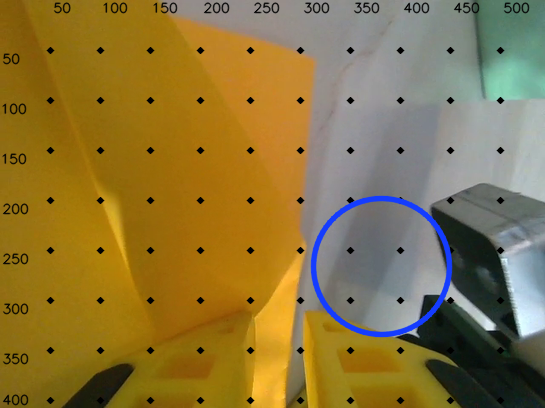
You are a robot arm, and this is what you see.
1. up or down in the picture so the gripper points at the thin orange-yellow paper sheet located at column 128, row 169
Up
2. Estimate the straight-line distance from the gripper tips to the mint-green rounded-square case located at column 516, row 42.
12.4 inches
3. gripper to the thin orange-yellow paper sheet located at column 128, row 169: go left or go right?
Left
